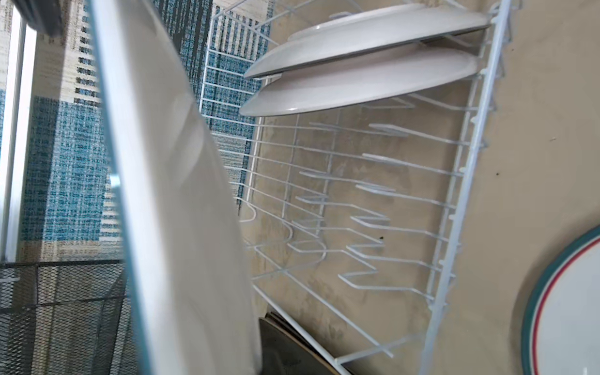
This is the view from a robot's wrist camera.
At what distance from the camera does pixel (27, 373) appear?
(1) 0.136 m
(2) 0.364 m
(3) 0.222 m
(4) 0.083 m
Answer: (2) 0.364 m
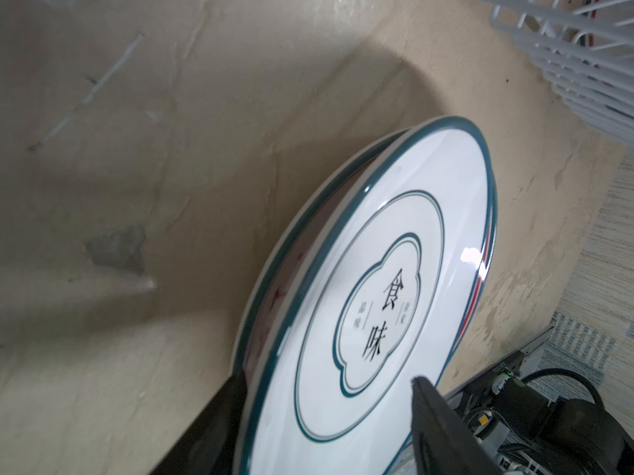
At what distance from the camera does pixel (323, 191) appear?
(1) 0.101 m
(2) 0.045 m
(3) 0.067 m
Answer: (1) 0.101 m
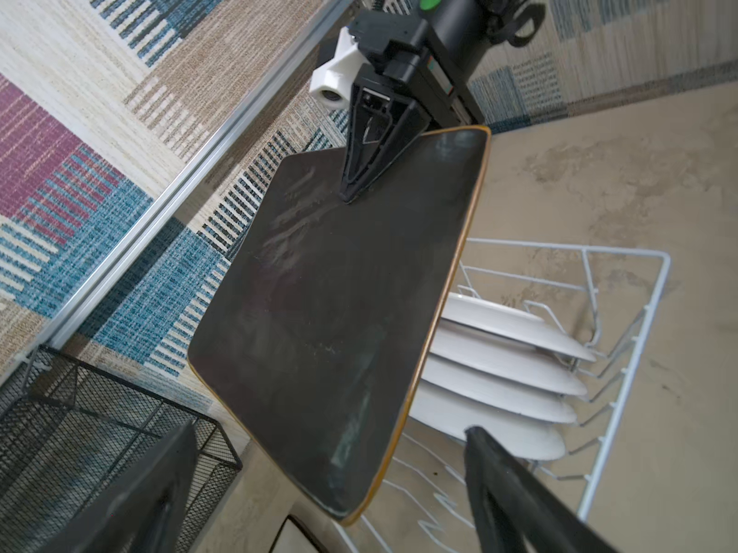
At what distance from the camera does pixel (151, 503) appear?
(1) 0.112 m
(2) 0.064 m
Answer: (2) 0.064 m
